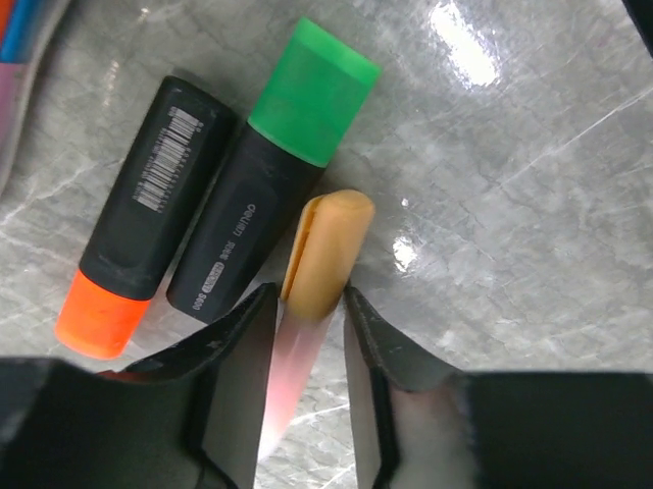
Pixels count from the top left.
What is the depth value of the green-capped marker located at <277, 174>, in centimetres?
12 centimetres

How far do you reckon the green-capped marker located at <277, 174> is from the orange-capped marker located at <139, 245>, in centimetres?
5 centimetres

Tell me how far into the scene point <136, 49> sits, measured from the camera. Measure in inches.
5 inches

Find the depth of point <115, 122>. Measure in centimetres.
13 centimetres

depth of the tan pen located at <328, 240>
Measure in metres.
0.12 metres

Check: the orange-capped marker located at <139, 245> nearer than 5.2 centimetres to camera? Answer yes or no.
No

